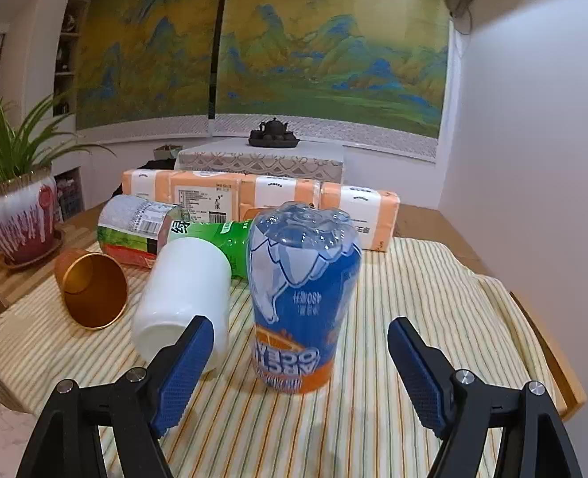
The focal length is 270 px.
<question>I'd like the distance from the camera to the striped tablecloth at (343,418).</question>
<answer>Estimated at 0.16 metres.</answer>
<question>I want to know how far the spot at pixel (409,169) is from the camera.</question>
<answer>1.62 metres, roughly.</answer>
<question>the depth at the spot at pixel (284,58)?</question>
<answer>About 1.43 metres from the camera.</answer>
